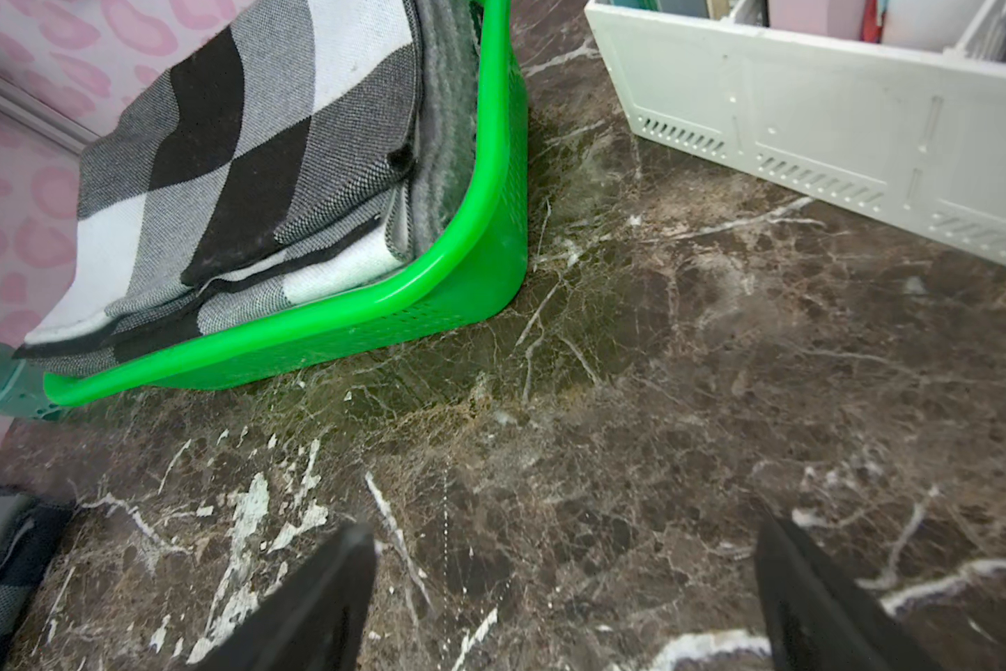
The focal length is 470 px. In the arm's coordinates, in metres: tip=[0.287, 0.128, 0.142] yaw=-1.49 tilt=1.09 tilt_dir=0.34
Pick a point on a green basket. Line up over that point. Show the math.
Green basket: pixel (268, 341)
Spot straight below the gripper: (697, 578)
Gap right in the image: about -0.175 m
Gap up in the image: about 0.092 m
Image right, in the arm's axes = (cos(yaw), sin(yaw)) = (cos(-1.49), sin(-1.49)) = (0.081, -0.997)
Image up, in the arm's axes = (-sin(yaw), cos(yaw)) = (0.997, 0.081)
Move = gap right * image right + gap up * image up = -0.175 * (0.081, -0.997) + 0.092 * (0.997, 0.081) = (0.078, 0.182) m
New position = tip + move = (0.287, 0.128) + (0.078, 0.182) = (0.365, 0.310) m
Distance to move = sqrt(0.078^2 + 0.182^2) = 0.198 m
Lined up before the move (within 0.02 m)? 0.198 >= 0.02, so no
